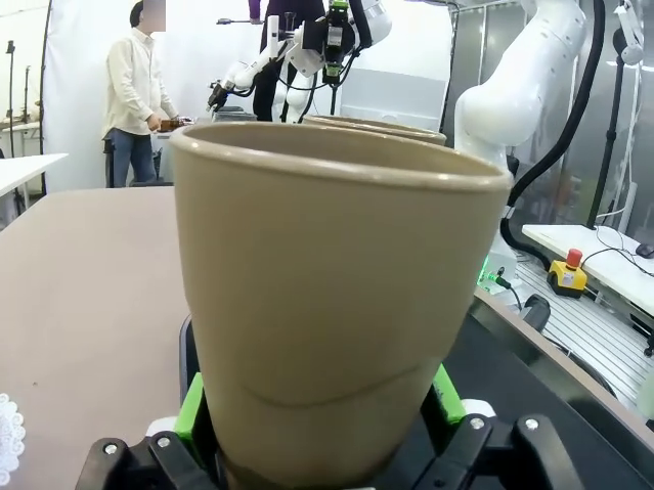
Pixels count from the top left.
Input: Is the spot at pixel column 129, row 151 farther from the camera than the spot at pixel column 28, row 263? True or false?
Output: True
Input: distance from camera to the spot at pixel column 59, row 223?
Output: 41.6 cm
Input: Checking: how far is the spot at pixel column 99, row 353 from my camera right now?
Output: 21.7 cm
